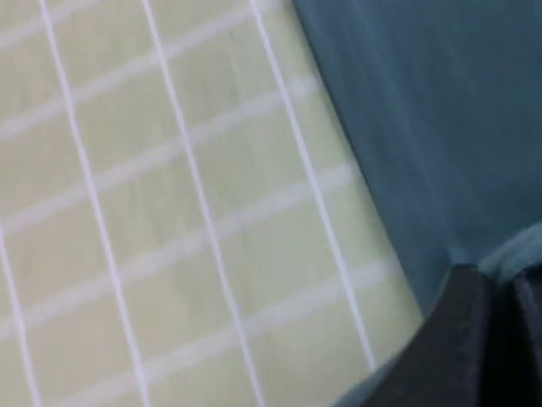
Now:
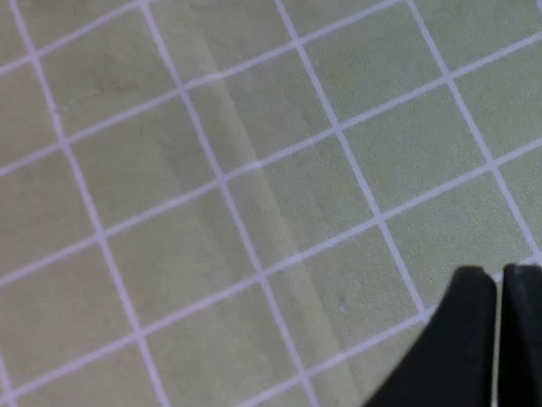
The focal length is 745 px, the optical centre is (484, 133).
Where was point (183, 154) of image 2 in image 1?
out of view
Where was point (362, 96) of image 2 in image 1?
out of view
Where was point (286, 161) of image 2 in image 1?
out of view
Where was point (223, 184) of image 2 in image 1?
out of view
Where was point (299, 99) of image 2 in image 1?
out of view
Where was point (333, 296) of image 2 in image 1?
out of view
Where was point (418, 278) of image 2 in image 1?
out of view
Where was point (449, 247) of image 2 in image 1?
out of view
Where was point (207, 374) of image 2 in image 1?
out of view
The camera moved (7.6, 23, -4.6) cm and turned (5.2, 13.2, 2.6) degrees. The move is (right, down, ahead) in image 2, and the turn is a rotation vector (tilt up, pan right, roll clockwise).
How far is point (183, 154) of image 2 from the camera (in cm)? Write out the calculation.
Match in image 1: out of view, so can't triangulate
Estimated depth ≈ 28.6 cm
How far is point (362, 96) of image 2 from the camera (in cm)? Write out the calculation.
Match in image 1: out of view, so can't triangulate
Estimated depth ≈ 29.4 cm
